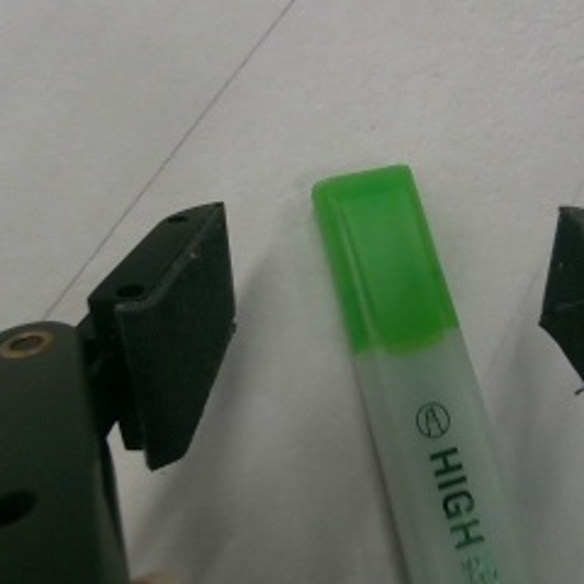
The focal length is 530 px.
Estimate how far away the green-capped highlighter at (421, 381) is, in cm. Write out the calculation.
Actual size: about 2.3 cm
Opposite edges: (364, 397), (470, 369)
Apparent size = sqrt((470 - 364)^2 + (397 - 369)^2) = 110 px
Depth = focal length * actual size / apparent size = 530 * 2.3 / 110 = 11.1 cm
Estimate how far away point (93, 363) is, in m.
0.07
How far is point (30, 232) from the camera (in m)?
0.12
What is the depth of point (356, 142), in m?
0.13
